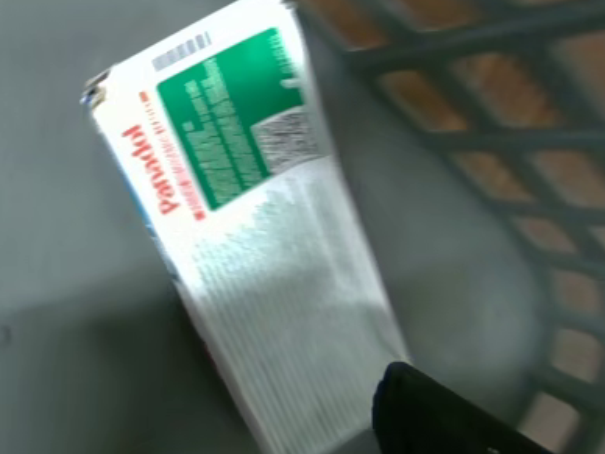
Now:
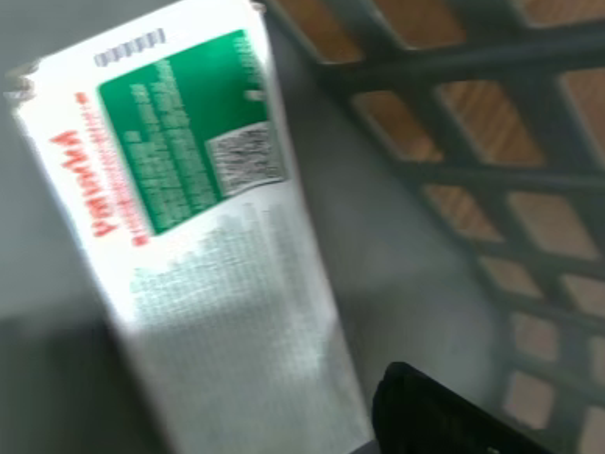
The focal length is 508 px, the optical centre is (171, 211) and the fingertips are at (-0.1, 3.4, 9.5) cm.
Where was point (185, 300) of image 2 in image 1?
[239, 267]
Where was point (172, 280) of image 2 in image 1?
[227, 249]
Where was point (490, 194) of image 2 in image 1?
[513, 155]
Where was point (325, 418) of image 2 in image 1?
[373, 371]
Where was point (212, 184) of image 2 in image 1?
[259, 164]
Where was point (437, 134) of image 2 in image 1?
[458, 105]
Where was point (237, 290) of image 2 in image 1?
[286, 256]
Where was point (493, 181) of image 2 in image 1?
[514, 144]
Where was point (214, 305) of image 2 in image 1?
[265, 270]
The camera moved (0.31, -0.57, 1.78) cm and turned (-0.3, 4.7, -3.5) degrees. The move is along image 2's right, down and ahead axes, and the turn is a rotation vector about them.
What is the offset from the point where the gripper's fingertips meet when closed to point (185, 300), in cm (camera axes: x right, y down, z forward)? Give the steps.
Match in image 1: (239, 267)
Lens distortion: small
Without the rotation = (239, 267) rotated by (0.3, -4.7, 3.5) degrees = (194, 267)
Disparity in y = 267 - 300 = -33 px
Pixels from centre = 267 - 211 = 56 px
Depth = (focal length * move down - pixels from centre * move ahead) / disparity = (508 * (-0.57) - 56 * 1.78) / (-33) = (-289.56 - 99.68) / (-33) = -389.24 / (-33) = 11.8 cm
Right of the camera = (x - centre x) * depth / focal length = (185 - 171) * 11.8 / 508 = 0.3 cm
Down from the camera = (y - centre y) * depth / focal length = (300 - 211) * 11.8 / 508 = 2.1 cm
From the fingertips = (right, down, depth) - fingertips = (0.3, 2.1, 11.8) - (-0.1, 3.4, 9.5) = (0.4, -1.3, 2.3) cm
Would the fingertips close on that exact spot? no
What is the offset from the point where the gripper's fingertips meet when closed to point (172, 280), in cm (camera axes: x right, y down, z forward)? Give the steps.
Match in image 1: (227, 249)
Lens distortion: small
Without the rotation = (227, 249) rotated by (0.3, -4.7, 3.5) degrees = (183, 248)
Disparity in y = 248 - 280 = -32 px
Pixels from centre = 248 - 211 = 37 px
Depth = (focal length * move down - pixels from centre * move ahead) / disparity = (508 * (-0.57) - 37 * 1.78) / (-32) = (-289.56 - 65.86) / (-32) = -355.42 / (-32) = 11.1 cm
Right of the camera = (x - centre x) * depth / focal length = (172 - 171) * 11.1 / 508 = 0.0 cm
Down from the camera = (y - centre y) * depth / focal length = (280 - 211) * 11.1 / 508 = 1.5 cm
From the fingertips = (right, down, depth) - fingertips = (0.0, 1.5, 11.1) - (-0.1, 3.4, 9.5) = (0.1, -1.9, 1.6) cm
Would the fingertips close on that exact spot? no
